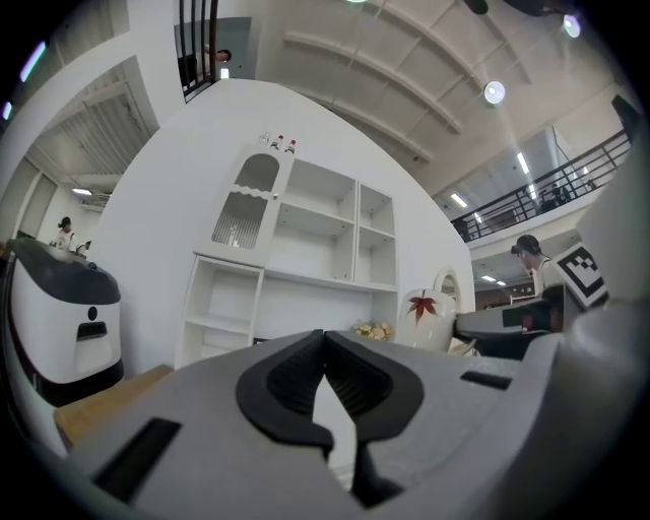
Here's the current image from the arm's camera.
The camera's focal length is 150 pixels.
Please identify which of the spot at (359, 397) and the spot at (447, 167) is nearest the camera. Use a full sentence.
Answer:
Between the spot at (359, 397) and the spot at (447, 167), the one closer to the camera is the spot at (359, 397).
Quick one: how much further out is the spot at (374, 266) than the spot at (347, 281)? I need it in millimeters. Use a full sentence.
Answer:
Measured from the camera, the spot at (374, 266) sits behind the spot at (347, 281) by 319 mm.
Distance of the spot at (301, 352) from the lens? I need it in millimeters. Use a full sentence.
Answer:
The estimated depth of the spot at (301, 352) from the camera is 80 mm.
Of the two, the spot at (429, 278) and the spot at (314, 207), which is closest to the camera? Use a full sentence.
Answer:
Between the spot at (314, 207) and the spot at (429, 278), the nearer to the camera turns out to be the spot at (314, 207).
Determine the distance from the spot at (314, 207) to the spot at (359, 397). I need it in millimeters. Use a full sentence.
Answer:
The distance of the spot at (314, 207) from the spot at (359, 397) is about 1057 mm.
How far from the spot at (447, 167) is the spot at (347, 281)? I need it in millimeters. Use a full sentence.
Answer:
The actual distance between the spot at (347, 281) and the spot at (447, 167) is close to 6523 mm.
